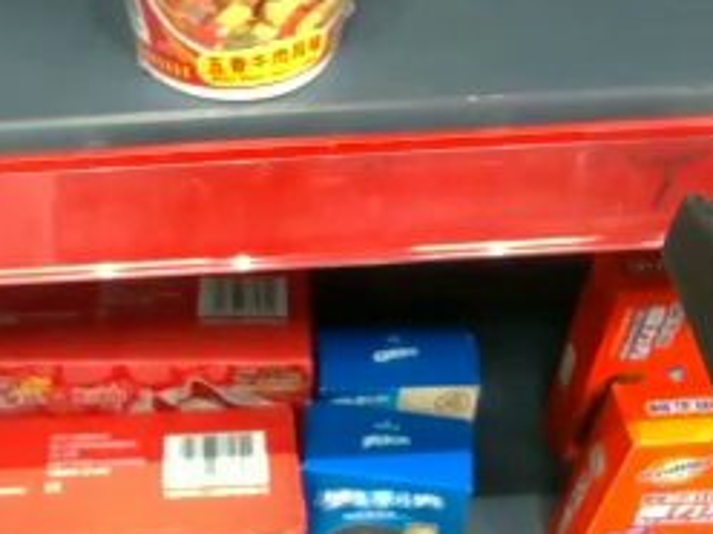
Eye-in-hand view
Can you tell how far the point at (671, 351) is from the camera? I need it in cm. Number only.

58.7

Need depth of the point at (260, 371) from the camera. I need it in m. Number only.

0.561

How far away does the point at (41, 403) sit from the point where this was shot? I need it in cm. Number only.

55.9

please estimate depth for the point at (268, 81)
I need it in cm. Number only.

29.2

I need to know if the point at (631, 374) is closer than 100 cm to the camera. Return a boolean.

True

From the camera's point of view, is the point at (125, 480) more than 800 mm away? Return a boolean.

False

